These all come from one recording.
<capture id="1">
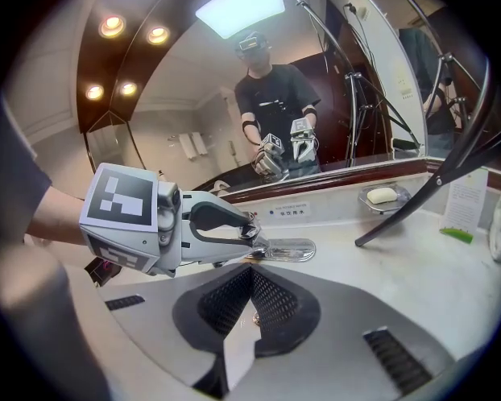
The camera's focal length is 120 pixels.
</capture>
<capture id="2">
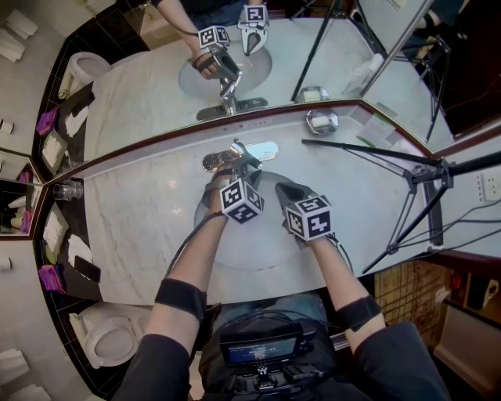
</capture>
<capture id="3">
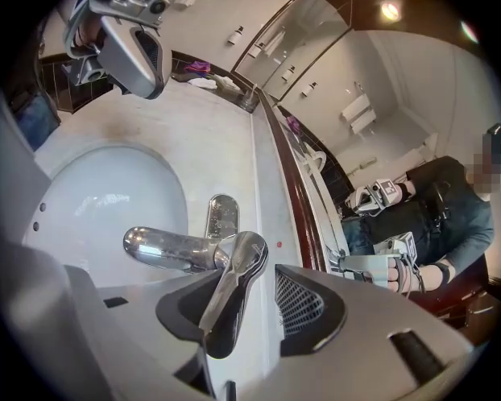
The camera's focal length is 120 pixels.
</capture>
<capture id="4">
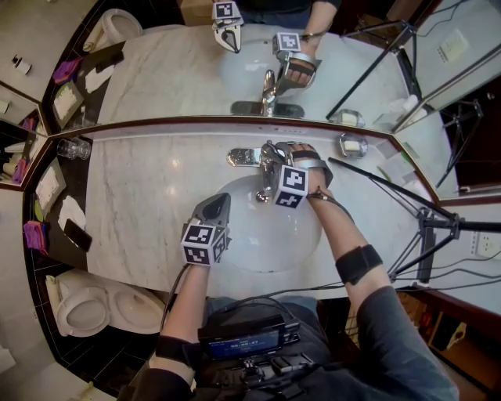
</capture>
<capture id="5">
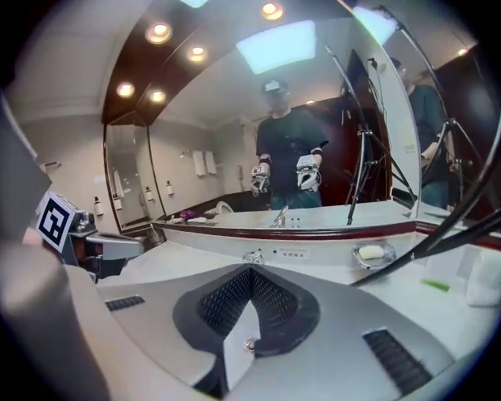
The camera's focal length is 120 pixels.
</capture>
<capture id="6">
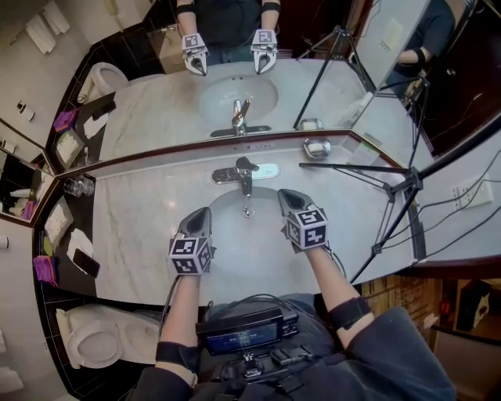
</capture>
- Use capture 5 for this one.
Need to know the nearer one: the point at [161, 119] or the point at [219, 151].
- The point at [161, 119].
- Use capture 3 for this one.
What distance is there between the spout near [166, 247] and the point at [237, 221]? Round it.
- 16 centimetres.
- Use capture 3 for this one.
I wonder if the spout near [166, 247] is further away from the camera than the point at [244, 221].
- No.
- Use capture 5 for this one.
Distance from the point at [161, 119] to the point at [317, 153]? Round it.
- 180 centimetres.
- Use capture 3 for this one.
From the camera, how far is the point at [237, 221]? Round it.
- 25 centimetres.
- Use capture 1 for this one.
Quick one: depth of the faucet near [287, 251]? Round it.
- 26 centimetres.
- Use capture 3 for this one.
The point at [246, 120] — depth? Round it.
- 55 centimetres.
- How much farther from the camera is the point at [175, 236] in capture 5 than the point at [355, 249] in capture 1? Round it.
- 48 centimetres.
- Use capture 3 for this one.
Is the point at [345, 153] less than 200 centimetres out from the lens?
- Yes.
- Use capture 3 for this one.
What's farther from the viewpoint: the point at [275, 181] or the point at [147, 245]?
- The point at [275, 181].
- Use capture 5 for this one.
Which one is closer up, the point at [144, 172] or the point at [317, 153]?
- The point at [317, 153].
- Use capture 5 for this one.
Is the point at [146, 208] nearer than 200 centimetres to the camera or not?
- Yes.
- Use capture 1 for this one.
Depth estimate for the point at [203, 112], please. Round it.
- 167 centimetres.
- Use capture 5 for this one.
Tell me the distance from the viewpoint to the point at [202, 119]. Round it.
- 172 centimetres.
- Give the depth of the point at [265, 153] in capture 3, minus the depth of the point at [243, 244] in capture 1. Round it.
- 19 centimetres.
